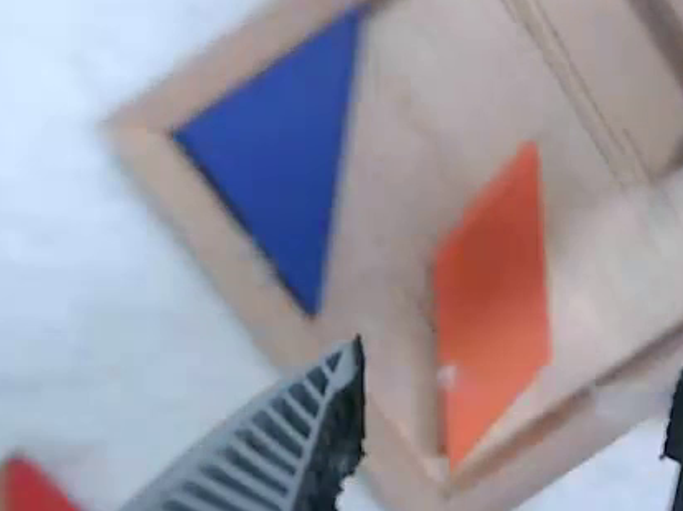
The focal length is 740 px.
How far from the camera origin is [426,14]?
0.17 metres

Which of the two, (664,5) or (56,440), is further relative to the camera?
(56,440)

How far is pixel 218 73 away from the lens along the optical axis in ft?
0.55

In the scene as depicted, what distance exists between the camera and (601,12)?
163mm

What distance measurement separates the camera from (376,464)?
7.18 inches

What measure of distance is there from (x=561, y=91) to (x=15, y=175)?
12.5 centimetres

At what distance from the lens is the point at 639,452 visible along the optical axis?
0.18 metres

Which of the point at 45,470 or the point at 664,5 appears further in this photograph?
the point at 45,470

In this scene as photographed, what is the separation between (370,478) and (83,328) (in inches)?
3.02

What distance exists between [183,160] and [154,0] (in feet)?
0.12

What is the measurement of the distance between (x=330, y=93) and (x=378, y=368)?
0.215 feet

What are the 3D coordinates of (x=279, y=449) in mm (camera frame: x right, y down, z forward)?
(-8, 25, 99)

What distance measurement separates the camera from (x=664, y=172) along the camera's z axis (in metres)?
0.17

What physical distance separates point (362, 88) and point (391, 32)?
1.4 cm

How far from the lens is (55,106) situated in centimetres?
17.3

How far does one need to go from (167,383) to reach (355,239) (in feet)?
0.18

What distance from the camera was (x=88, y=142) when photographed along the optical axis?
0.17m

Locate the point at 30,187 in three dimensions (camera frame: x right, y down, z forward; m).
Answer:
(-0.070, -0.016, 0.176)

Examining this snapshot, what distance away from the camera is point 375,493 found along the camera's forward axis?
18.4cm

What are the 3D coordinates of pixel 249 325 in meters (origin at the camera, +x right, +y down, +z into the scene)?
(-0.021, 0.016, 0.178)
